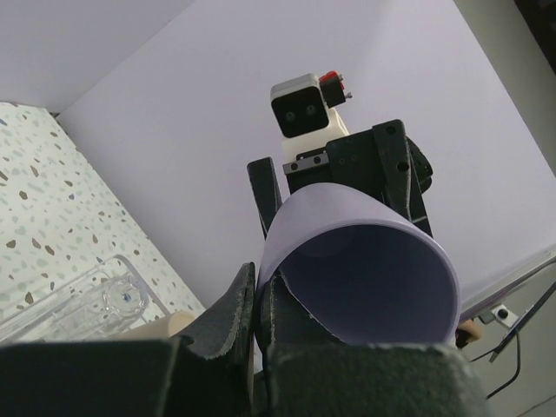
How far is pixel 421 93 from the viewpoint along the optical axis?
2.693 feet

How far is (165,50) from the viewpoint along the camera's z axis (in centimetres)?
83.3

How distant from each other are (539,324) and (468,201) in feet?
6.938

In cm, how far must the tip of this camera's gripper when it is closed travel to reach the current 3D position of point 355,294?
5.9

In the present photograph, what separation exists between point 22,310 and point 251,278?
493 mm

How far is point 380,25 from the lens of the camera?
0.801 meters

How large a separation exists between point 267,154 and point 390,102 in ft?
1.083

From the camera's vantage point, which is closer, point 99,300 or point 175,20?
point 99,300

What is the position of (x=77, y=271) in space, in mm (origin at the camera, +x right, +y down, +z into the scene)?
(-360, 105, 587)

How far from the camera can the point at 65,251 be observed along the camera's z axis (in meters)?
0.589

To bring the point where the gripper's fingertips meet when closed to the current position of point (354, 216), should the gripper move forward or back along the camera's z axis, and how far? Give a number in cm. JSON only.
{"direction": "back", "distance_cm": 3.3}

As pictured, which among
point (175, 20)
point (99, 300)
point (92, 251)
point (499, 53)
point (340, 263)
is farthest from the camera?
point (499, 53)

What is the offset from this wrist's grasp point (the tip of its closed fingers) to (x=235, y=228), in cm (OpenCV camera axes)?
(-11.8, 2.0, 74.9)

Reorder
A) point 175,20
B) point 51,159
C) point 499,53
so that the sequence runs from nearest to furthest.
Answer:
point 51,159 → point 175,20 → point 499,53

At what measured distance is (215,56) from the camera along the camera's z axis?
83.1cm

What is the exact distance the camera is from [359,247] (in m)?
0.201

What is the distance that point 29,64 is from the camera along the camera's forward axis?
2.116 ft

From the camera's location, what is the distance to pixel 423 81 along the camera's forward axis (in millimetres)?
816

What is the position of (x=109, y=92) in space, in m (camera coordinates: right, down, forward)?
(-0.444, -0.302, 0.854)

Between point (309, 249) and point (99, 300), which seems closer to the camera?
point (309, 249)

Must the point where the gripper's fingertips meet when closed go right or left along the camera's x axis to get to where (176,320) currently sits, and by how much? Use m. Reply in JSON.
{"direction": "left", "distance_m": 0.137}

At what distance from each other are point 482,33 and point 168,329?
9.459ft

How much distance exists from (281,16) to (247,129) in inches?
11.01

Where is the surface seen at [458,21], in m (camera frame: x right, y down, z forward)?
(0.413, -0.449, 0.791)

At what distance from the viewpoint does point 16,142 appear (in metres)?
0.643

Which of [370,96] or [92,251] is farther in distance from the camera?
[370,96]

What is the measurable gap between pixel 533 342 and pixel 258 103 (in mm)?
2635
